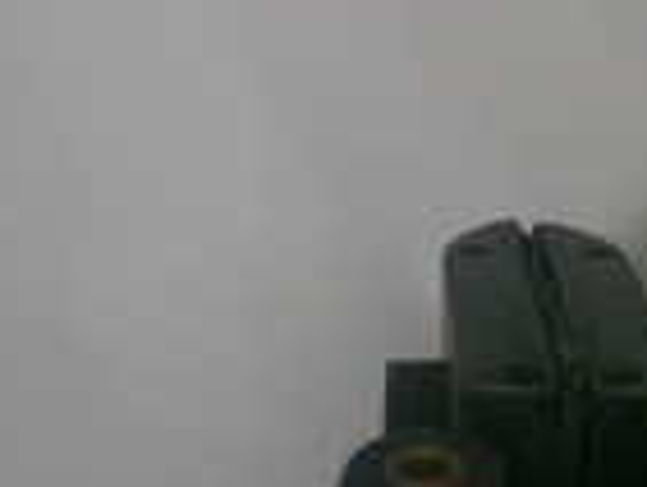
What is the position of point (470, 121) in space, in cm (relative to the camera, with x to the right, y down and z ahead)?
(2.0, -1.7, 13.5)

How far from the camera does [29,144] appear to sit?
0.146 m

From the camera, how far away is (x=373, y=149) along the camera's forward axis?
0.137 meters

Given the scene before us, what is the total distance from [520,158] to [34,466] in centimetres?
7.5

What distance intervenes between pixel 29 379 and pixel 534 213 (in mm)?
70

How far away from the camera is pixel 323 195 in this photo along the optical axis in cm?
13.6

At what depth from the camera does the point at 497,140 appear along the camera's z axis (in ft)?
0.439

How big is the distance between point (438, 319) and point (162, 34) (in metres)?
0.058

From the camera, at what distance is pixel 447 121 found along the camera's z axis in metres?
0.136

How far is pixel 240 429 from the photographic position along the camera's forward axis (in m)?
0.130

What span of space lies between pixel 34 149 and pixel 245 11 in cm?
3.5

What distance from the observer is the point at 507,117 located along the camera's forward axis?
0.134 metres

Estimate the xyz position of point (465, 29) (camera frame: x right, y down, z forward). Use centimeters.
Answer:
(2.0, -3.0, 13.9)

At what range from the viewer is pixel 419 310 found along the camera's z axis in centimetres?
12.9

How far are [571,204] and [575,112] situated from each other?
13 millimetres

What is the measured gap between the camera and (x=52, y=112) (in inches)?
5.77

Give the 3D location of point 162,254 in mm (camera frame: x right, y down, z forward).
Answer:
(-21, 2, 138)
